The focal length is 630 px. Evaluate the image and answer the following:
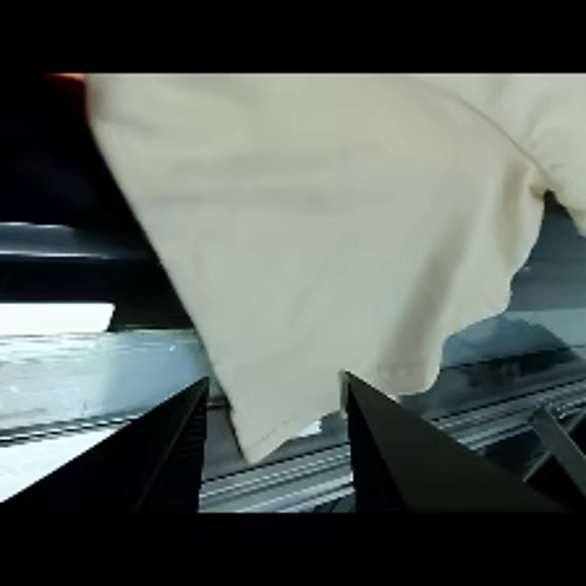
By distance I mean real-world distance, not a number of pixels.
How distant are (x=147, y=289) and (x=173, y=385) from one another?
4.9cm

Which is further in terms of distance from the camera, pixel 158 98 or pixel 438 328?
pixel 438 328

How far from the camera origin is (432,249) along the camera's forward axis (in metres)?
0.265

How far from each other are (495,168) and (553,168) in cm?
3.1

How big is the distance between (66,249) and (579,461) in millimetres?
423

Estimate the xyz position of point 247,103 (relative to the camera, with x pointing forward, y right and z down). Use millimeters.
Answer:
(165, -7, -52)

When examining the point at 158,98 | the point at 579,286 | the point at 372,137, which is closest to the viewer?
the point at 158,98

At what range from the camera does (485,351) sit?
385 millimetres

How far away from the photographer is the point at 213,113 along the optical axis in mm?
159

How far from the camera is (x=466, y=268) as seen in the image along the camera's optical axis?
0.283 metres

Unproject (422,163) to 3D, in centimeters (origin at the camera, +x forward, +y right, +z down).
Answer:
(22.4, 5.3, -5.0)

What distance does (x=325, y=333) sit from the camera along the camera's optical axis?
0.261 m

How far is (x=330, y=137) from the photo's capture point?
191 millimetres

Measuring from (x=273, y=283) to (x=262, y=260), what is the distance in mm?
14

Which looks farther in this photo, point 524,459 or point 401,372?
point 524,459

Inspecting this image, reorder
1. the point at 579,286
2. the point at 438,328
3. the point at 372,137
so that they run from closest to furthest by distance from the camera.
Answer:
the point at 372,137 → the point at 438,328 → the point at 579,286

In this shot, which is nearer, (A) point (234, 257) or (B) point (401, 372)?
(A) point (234, 257)

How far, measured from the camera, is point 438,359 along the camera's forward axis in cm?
31.8

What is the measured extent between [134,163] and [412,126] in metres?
0.100

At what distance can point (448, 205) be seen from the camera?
25.0 centimetres

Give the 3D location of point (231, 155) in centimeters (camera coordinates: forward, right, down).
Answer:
(17.2, -1.1, -4.0)

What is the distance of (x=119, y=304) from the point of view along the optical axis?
18.7 cm

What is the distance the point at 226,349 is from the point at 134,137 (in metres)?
0.098
